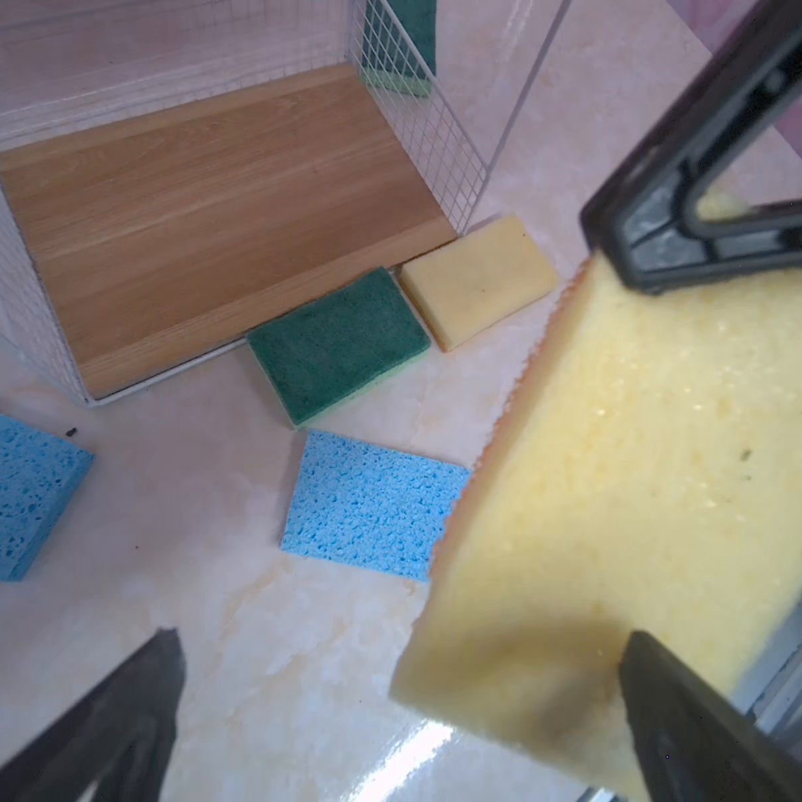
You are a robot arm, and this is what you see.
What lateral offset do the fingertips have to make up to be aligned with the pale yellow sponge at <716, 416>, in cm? right by 6.3
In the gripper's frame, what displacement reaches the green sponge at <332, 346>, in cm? left by 4.8, then down by 2.3, then forward by 23.4
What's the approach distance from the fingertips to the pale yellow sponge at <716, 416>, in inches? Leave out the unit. 0.6
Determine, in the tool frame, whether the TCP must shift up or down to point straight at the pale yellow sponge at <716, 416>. up
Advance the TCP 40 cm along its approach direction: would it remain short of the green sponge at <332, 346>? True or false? false
